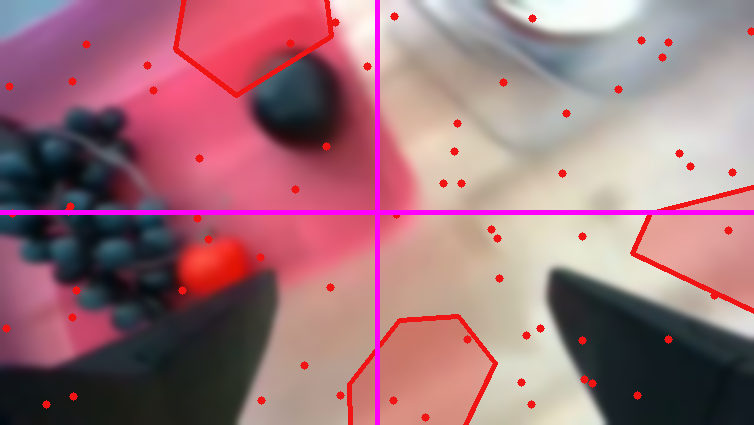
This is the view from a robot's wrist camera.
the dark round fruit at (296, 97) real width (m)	0.049
